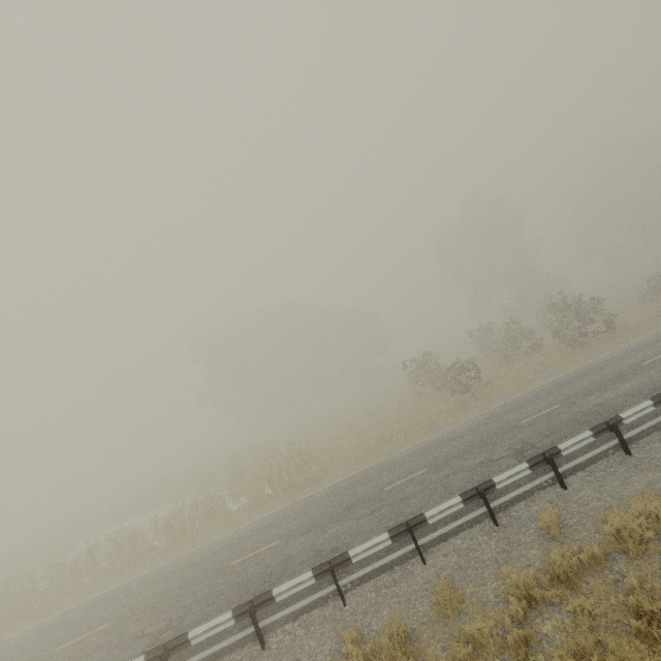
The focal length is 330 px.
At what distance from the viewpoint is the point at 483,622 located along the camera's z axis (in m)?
5.80

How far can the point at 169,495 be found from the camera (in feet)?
92.4

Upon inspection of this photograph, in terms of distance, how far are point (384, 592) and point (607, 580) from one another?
169 inches

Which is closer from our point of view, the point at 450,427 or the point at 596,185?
the point at 450,427

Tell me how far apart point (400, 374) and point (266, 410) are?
1981 centimetres

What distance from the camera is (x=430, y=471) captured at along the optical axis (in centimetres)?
1195

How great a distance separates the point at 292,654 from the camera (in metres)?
6.84

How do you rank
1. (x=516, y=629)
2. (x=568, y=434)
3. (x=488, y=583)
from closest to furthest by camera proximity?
(x=516, y=629)
(x=488, y=583)
(x=568, y=434)

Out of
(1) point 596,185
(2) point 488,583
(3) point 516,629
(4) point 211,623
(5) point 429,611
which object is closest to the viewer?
(3) point 516,629

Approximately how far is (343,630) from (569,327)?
21.1 metres

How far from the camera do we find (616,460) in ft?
28.3

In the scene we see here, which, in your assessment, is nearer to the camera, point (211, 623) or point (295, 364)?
point (211, 623)

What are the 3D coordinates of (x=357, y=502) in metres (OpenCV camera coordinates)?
(0.99, 6.20, 11.91)

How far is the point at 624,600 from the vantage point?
5.23m

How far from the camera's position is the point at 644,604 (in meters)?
4.52

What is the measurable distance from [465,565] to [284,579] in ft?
16.3

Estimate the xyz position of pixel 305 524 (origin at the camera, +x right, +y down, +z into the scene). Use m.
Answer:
(-0.92, 7.02, 11.98)

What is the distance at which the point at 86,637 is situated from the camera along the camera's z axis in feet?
34.4

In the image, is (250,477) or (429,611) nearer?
(429,611)

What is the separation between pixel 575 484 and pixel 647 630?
4074 mm
